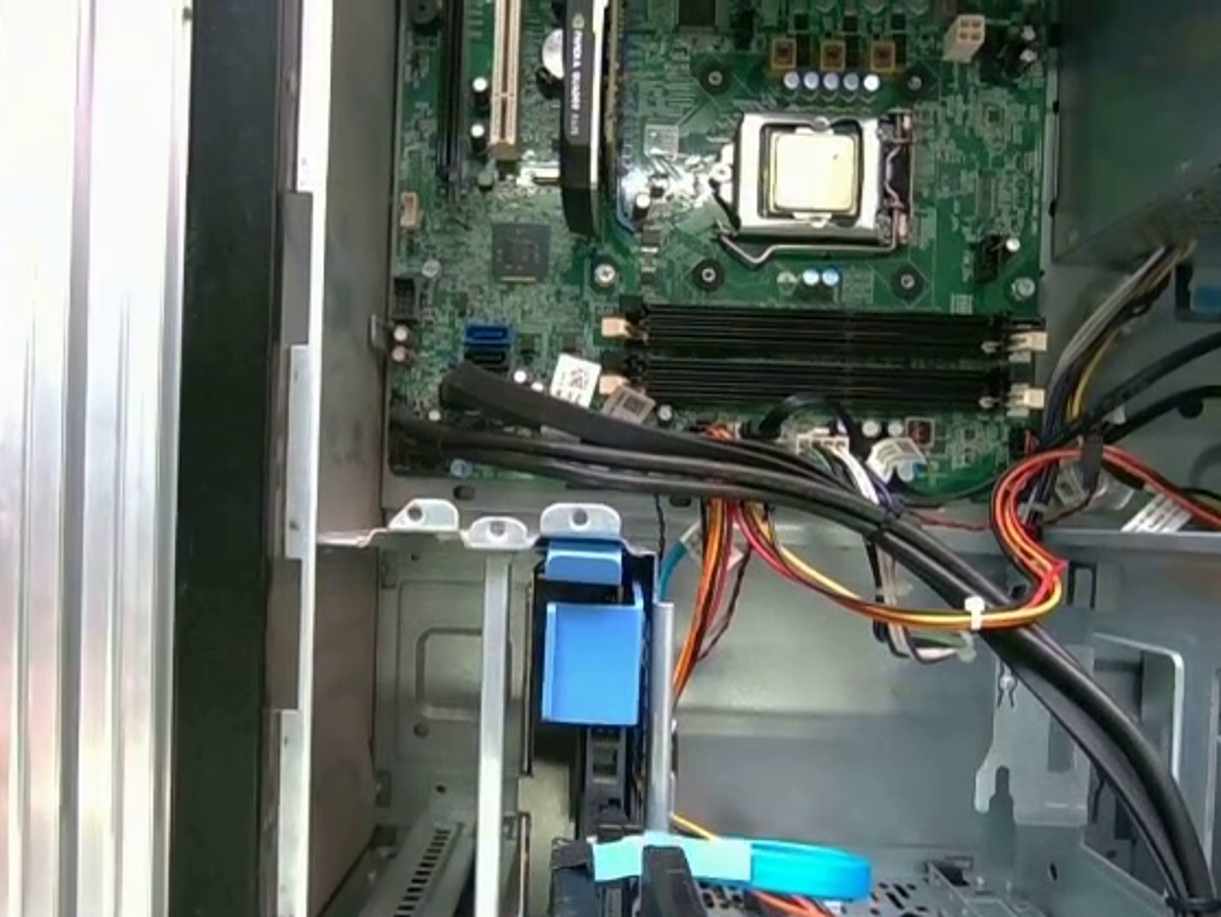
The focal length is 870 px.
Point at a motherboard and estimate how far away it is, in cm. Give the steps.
Pixel: (683, 213)
Endpoints: (395, 231), (1040, 248)
Size in pixels = sqrt((1040 - 395)^2 + (248 - 231)^2) = 645 px
Actual size: about 24.6 cm
Distance = focal length * actual size / size in pixels = 870 * 24.6 / 645 = 33.2 cm
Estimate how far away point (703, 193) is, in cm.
32.8
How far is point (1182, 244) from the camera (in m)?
0.306
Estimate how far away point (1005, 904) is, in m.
0.320
